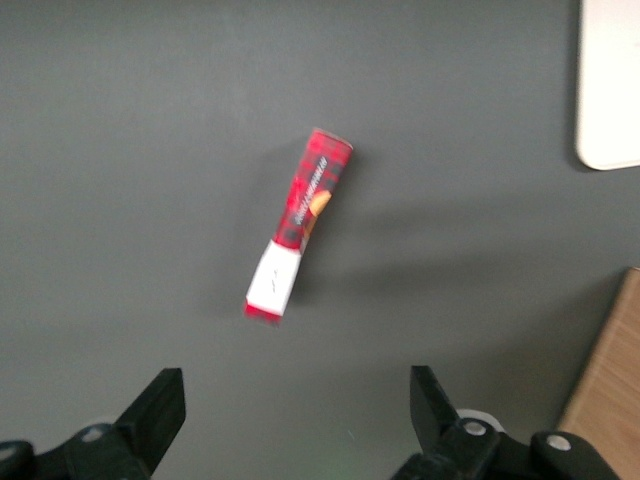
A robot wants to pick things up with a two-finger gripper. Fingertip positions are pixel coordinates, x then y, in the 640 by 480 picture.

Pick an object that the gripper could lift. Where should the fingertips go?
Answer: [[270, 218], [318, 238]]

